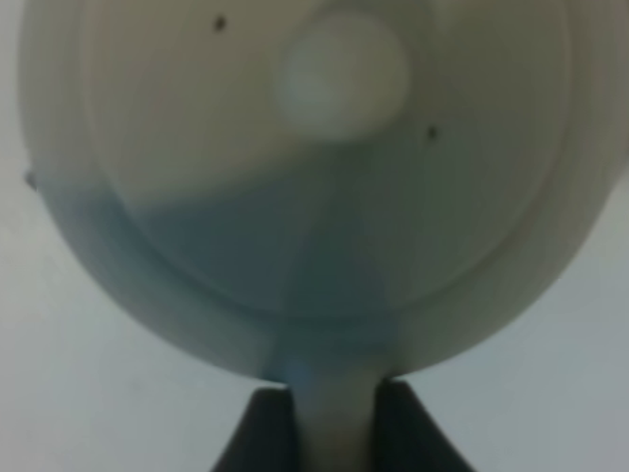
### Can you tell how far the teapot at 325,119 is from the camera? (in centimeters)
It's 16.7 cm away.

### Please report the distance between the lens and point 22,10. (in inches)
It's roughly 7.0 in from the lens.

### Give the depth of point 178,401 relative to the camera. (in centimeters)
Looks like 21.2 cm.

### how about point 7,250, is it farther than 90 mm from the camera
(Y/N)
Y.

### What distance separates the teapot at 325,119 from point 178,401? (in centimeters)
That's roughly 8.7 cm.

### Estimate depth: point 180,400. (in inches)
The camera is 8.3 in from point 180,400.

